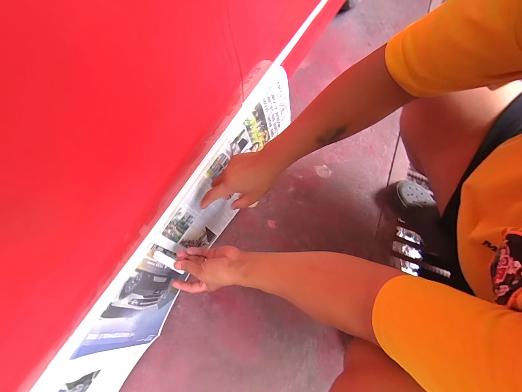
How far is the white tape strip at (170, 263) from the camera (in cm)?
43.5
